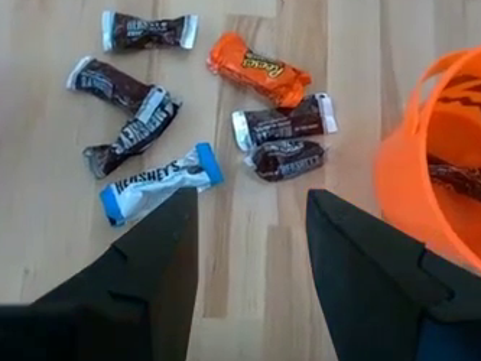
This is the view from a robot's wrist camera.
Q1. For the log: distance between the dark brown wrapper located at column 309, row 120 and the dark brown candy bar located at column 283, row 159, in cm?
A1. approx. 4.1 cm

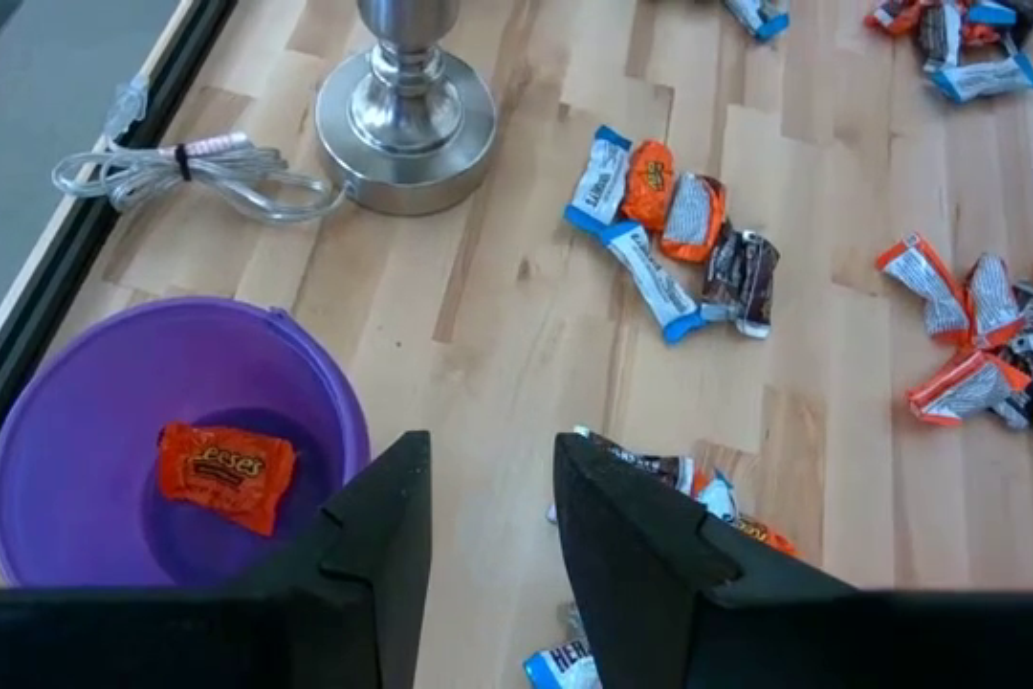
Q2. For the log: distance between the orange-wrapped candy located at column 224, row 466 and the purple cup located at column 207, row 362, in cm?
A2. approx. 6.3 cm

